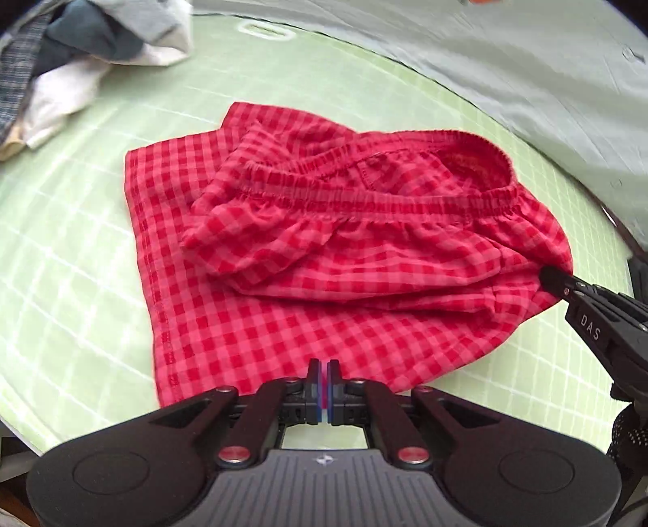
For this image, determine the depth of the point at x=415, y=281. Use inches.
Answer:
6.9
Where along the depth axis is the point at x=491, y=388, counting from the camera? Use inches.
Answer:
8.7
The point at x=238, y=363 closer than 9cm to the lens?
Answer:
no
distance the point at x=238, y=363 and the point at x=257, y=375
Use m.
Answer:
0.013
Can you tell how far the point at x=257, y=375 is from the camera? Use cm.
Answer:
16.6
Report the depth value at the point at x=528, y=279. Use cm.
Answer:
17.3
